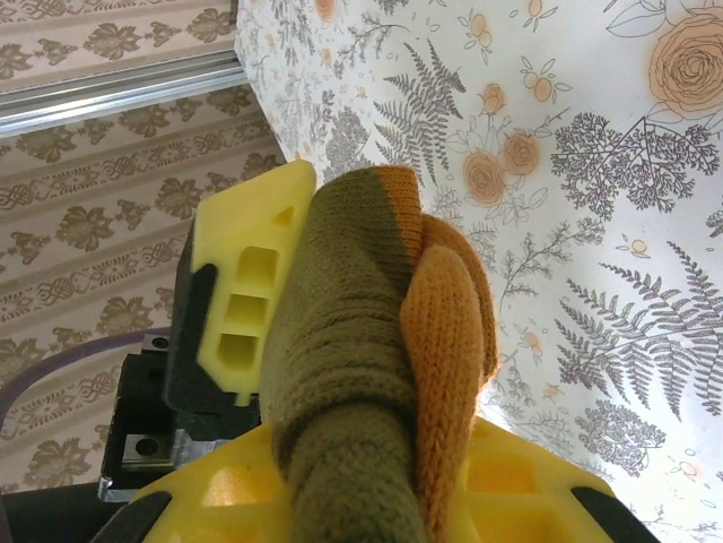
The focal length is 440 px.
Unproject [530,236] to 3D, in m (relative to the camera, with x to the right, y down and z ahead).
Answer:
(0.114, -0.023, 0.303)

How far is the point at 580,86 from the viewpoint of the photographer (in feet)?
0.759

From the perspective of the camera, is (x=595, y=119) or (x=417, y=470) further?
(x=595, y=119)

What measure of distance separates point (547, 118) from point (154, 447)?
25.3 cm

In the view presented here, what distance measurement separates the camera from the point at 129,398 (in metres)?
0.136

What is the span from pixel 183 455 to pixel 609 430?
0.971ft

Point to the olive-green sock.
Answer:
(350, 339)

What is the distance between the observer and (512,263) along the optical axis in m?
0.327

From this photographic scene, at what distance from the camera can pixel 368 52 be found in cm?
37.7

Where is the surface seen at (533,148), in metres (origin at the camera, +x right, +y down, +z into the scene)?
(0.105, -0.076, 0.272)

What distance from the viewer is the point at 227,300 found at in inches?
4.42

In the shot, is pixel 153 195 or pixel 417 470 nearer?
pixel 417 470

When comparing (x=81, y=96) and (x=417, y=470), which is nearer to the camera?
(x=417, y=470)

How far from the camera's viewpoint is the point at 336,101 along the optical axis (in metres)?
0.457

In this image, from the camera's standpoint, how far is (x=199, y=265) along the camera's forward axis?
10.7 cm

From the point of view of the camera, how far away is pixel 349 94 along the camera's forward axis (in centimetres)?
43.0

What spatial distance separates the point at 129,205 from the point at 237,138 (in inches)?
7.83

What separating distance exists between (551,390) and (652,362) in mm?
99
